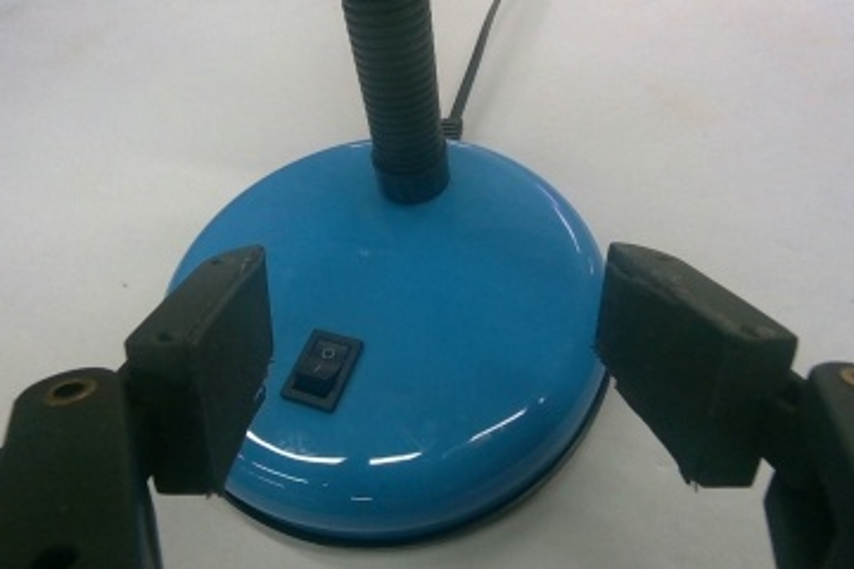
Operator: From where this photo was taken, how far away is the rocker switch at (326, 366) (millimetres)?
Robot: 133 millimetres
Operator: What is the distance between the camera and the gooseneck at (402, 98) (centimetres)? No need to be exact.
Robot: 14 centimetres
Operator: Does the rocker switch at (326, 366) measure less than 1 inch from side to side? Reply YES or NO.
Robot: YES
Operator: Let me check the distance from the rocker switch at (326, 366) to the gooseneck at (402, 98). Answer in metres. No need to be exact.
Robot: 0.08 metres
